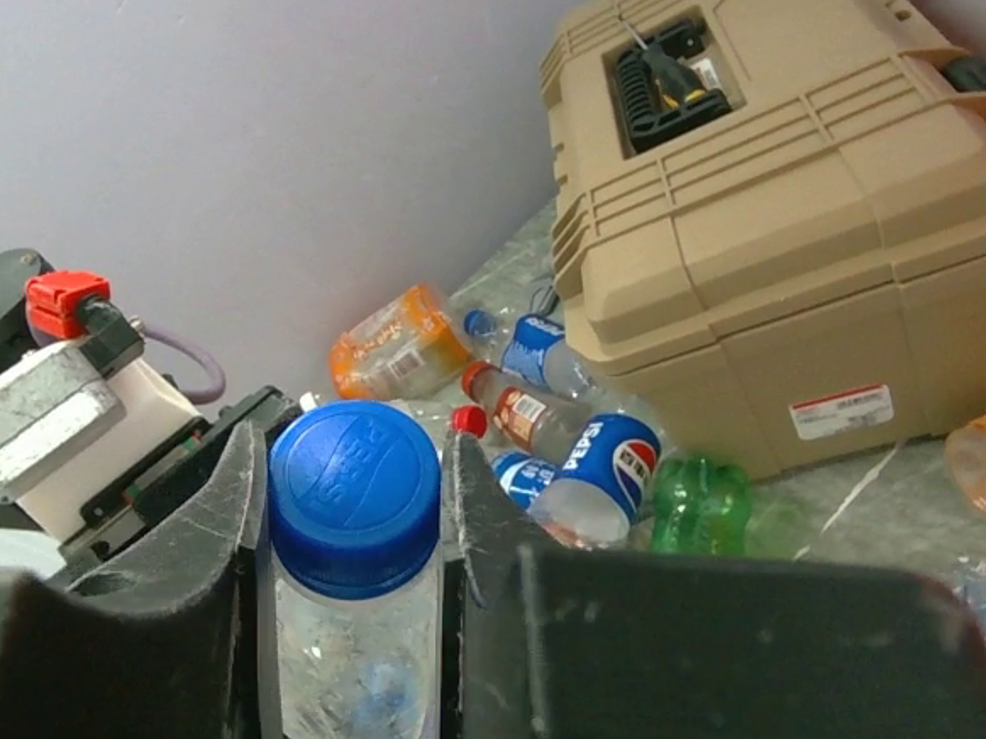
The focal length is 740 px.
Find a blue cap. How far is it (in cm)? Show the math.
Position in the image: (351, 456)
Edges: (354, 402), (354, 599)
Size in pixels = 599 − 402 = 197 px
Actual size ≈ 3.2 cm
Distance from the camera = focal length × actual size ÷ size in pixels = 740 × 3.2 ÷ 197 = 12.0 cm
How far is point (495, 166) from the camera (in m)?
0.888
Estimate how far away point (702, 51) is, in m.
0.539
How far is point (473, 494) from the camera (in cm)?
10.6
